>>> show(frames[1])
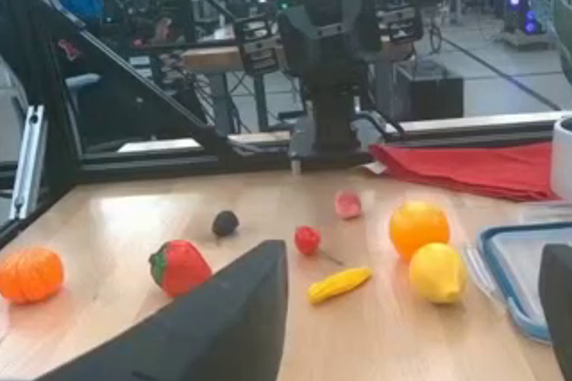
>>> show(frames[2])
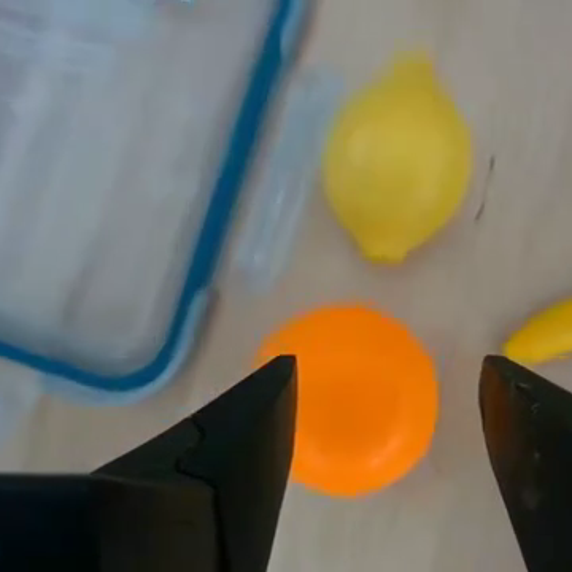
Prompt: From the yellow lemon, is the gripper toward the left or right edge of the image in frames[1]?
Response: left

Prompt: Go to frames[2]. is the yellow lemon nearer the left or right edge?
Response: right

